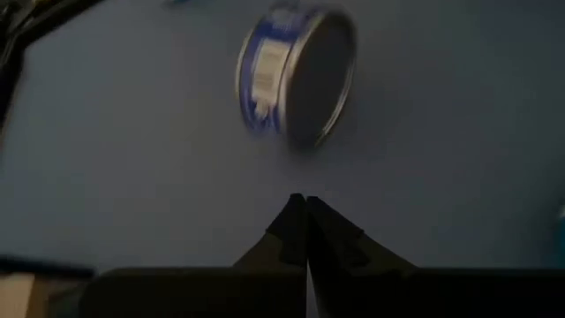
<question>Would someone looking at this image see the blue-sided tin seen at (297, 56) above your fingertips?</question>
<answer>Yes.</answer>
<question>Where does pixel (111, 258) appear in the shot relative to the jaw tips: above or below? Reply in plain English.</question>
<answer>In the shot, pixel (111, 258) is below the jaw tips.</answer>
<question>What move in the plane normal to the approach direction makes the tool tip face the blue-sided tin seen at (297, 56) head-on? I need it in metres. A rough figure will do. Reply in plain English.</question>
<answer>0.00 meters left and 0.06 meters up to line up with the blue-sided tin.</answer>
